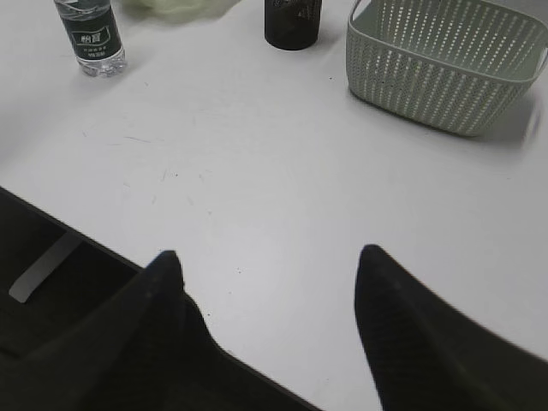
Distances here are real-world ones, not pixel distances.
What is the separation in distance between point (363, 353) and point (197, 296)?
14.2cm

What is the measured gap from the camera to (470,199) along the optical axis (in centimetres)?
42.3

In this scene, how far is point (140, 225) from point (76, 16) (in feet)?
0.839

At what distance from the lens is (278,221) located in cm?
40.3

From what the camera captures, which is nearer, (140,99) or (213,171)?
(213,171)

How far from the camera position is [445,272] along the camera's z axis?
0.372 metres

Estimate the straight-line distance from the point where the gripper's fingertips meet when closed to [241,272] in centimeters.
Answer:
25.4

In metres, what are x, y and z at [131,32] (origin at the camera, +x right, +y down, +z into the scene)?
(-0.204, -0.221, 0.599)

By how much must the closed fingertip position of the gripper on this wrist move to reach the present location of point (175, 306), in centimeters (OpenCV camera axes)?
(-2.5, 0.5, -1.1)

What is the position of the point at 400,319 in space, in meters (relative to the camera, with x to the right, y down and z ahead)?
(0.026, 0.027, 0.089)

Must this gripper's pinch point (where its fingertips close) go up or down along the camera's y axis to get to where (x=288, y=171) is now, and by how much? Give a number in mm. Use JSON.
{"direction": "up", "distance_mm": 44}

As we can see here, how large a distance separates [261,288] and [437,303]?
0.282m

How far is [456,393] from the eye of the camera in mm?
64

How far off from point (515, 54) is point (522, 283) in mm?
287

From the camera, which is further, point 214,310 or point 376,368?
point 214,310

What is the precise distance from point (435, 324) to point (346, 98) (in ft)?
1.523

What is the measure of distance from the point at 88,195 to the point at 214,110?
172mm

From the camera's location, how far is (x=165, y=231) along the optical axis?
1.293 feet

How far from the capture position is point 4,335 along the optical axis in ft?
3.498

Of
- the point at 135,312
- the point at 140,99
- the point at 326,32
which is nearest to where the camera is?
the point at 135,312

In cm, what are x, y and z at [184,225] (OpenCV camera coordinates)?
(-8.7, 3.4, 39.8)

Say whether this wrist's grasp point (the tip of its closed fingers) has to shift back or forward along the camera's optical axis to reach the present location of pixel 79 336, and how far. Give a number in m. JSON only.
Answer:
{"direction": "back", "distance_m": 0.045}

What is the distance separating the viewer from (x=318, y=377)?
31.6cm

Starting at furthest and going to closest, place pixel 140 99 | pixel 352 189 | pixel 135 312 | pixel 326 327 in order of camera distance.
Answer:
pixel 140 99
pixel 352 189
pixel 326 327
pixel 135 312

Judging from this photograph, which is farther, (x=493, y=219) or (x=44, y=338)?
(x=44, y=338)

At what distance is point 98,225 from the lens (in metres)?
0.398

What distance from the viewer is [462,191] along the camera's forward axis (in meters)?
0.430
